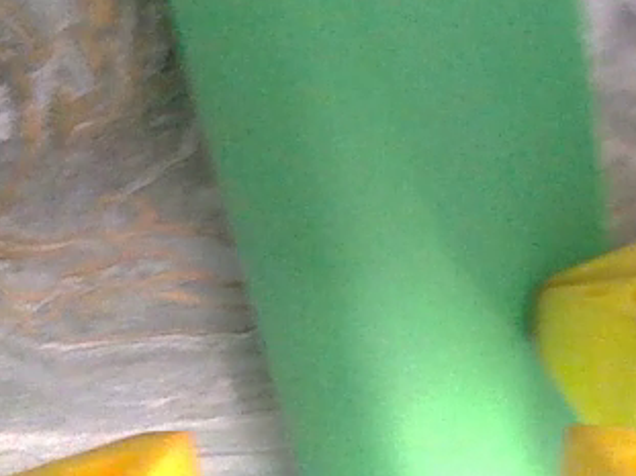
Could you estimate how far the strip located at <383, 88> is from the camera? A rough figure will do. about 14 centimeters
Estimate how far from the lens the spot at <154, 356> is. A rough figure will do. about 14 centimeters
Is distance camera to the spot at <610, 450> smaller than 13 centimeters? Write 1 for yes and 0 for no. 1
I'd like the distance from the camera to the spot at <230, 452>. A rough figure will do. about 15 centimeters
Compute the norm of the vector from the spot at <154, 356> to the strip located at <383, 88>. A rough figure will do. about 6 centimeters
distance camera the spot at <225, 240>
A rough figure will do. about 14 centimeters
